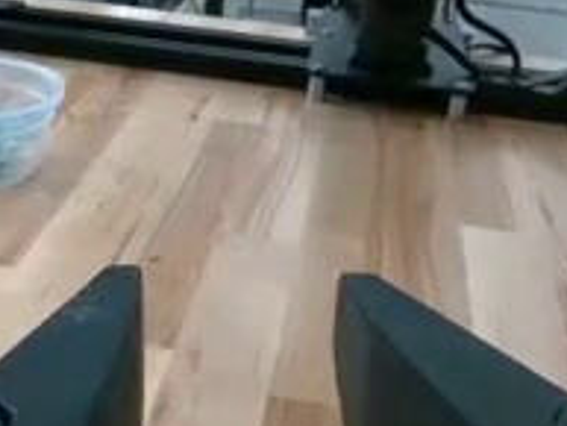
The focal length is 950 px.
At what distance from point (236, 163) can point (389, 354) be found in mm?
518

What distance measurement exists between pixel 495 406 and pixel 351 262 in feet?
1.416

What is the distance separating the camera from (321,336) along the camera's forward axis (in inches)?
17.37

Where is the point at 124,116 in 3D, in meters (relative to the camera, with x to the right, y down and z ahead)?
(-0.113, -0.069, 0.663)

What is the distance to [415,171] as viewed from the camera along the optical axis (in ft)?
2.053

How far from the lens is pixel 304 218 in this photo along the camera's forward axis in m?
0.549

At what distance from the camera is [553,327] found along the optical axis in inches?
18.73

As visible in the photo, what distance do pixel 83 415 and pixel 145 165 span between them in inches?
20.67

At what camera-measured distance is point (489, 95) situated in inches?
29.17

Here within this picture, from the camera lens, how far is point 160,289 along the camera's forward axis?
461 mm

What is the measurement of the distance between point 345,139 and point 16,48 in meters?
0.300

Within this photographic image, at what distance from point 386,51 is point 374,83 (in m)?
0.031

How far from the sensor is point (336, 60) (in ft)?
2.445

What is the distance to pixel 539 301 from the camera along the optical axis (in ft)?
1.623

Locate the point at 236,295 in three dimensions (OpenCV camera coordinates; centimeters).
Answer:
(-2.4, 3.9, 46.4)

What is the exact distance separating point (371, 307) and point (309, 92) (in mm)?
647

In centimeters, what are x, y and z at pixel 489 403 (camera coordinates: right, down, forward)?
(1.6, 1.5, 7.9)

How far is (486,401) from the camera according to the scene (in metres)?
0.079
